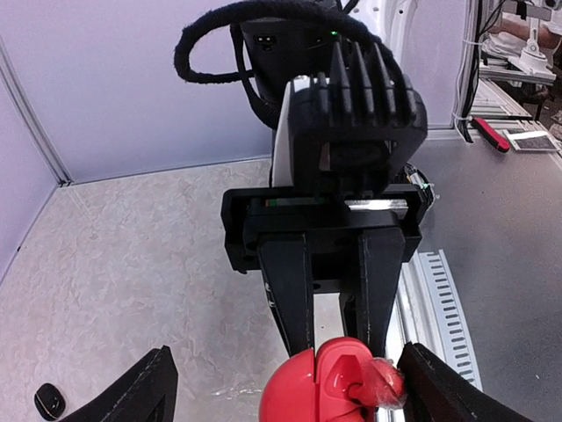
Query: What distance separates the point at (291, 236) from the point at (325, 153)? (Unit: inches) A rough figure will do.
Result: 2 inches
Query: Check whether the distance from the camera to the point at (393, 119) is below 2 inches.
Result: no
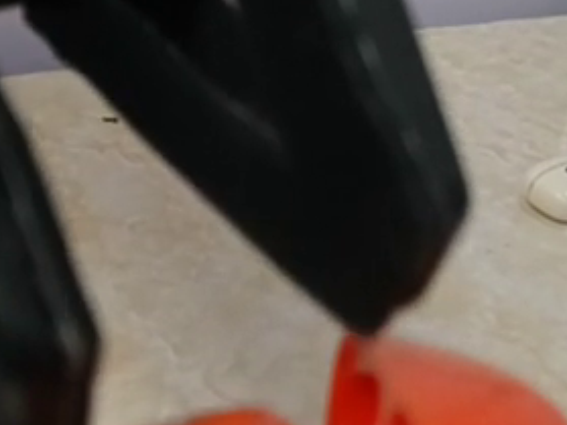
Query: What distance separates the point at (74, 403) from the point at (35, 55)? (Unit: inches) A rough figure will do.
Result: 29 inches
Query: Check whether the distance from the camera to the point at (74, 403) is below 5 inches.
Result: yes
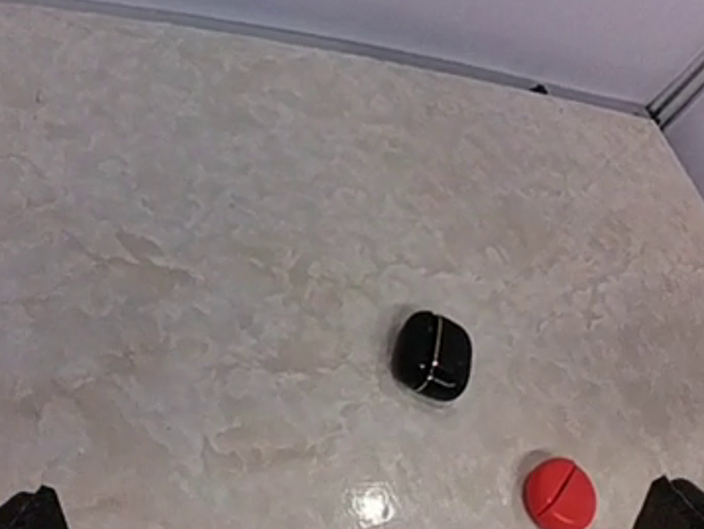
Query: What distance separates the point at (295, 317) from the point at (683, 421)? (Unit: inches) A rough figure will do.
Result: 13 inches
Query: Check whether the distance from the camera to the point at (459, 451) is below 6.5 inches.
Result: no
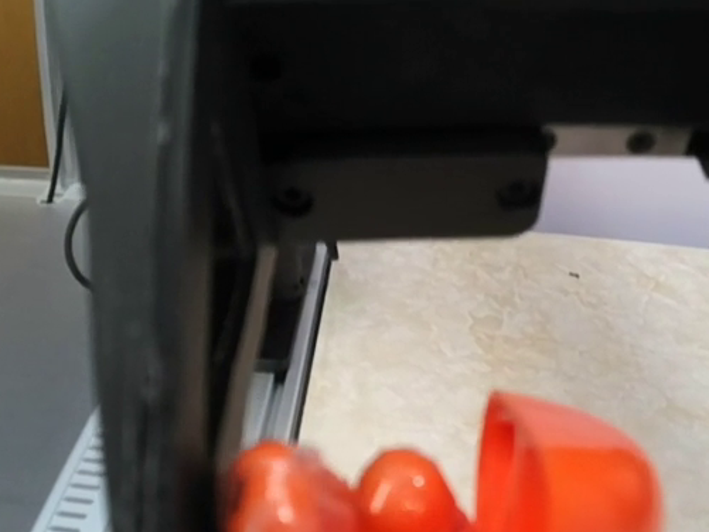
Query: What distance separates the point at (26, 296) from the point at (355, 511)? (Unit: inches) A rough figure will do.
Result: 22 inches
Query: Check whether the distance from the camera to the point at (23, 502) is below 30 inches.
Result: yes
